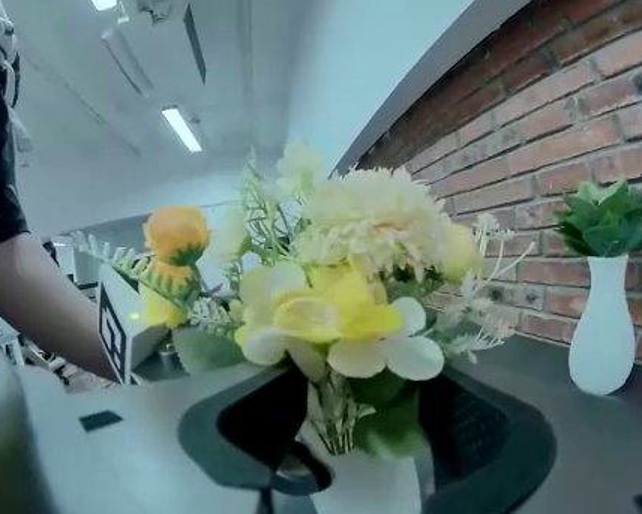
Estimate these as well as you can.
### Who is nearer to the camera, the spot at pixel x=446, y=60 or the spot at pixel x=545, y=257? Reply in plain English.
The spot at pixel x=545, y=257 is closer.

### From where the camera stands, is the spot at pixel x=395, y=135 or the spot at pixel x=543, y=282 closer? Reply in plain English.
The spot at pixel x=543, y=282 is closest.

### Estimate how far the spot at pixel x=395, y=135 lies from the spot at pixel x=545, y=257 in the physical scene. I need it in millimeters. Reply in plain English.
~681 mm

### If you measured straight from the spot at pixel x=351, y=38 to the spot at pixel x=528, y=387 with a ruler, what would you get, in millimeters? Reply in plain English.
That's roughly 1208 mm.

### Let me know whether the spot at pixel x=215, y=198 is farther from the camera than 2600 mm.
yes

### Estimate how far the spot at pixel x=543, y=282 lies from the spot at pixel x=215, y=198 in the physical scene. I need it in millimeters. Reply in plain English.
About 4645 mm apart.

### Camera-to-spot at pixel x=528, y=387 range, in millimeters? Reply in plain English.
Maybe 242 mm.

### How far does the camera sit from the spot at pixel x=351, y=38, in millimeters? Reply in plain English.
Roughly 683 mm.

